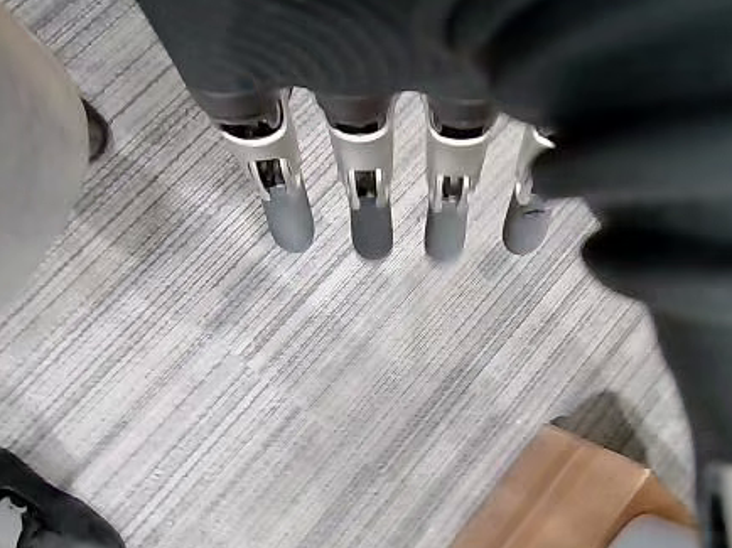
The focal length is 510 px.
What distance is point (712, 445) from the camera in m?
0.056

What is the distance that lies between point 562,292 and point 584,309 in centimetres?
4.9

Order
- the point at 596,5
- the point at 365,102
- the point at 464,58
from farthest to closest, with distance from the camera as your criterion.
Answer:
the point at 365,102 → the point at 464,58 → the point at 596,5

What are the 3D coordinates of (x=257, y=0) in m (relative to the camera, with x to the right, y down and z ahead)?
(-0.014, -0.036, 0.074)

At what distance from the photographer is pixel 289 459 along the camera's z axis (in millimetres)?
601

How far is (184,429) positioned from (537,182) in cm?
57.7

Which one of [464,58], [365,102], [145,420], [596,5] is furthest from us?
[145,420]

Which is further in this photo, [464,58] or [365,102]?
[365,102]

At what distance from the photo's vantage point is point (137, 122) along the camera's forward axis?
54.2 cm

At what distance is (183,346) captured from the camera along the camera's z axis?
0.564m

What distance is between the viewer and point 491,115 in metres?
0.122

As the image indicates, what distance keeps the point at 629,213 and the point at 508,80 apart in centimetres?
2.1

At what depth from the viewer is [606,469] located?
566mm

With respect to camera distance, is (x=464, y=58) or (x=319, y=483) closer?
(x=464, y=58)

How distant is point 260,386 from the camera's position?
1.934 ft

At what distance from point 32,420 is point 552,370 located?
630mm

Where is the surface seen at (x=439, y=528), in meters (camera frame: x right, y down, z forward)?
(0.101, 0.352, 0.667)

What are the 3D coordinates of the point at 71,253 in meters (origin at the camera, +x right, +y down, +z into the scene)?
(-0.287, -0.017, 0.531)

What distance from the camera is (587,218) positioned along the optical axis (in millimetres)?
706

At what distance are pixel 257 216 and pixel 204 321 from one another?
0.128 meters

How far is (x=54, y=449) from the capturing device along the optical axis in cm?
53.5

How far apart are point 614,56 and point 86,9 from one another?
595 mm

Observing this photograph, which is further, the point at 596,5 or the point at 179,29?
the point at 179,29
